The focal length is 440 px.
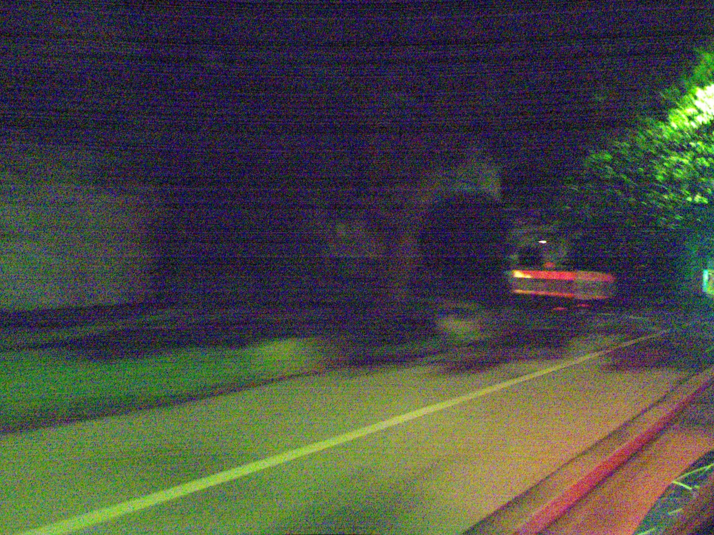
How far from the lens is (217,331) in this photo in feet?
26.7

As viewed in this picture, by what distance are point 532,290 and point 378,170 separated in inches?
361

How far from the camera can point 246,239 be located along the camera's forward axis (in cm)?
1060

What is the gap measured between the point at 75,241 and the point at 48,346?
5.98 m

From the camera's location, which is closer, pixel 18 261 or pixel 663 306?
pixel 18 261

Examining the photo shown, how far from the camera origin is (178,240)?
33.8ft

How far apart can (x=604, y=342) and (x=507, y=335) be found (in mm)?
1568

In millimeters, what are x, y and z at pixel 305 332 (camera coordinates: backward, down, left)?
(-8124, 1150, 966)

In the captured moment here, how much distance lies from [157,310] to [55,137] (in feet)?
18.0

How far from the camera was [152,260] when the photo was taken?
12669 mm

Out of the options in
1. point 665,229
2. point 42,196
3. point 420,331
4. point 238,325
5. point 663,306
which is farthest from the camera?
point 665,229

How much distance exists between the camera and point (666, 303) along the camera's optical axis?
1521cm

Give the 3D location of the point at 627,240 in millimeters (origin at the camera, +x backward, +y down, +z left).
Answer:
(-16615, -941, -9738)

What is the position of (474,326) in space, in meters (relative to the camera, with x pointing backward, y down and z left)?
(-8.19, 1.03, -2.12)

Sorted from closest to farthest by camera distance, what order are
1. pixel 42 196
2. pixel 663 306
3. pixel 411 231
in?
pixel 42 196
pixel 663 306
pixel 411 231

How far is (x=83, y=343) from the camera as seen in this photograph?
657 centimetres

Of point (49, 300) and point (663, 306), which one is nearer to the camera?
point (49, 300)

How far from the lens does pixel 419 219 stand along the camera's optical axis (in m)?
22.7

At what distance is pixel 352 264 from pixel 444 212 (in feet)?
20.3

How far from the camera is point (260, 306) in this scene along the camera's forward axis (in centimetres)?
1097

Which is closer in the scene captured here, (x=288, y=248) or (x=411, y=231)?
(x=288, y=248)

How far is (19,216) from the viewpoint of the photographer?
33.5 ft

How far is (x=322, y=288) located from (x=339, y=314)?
18.2ft
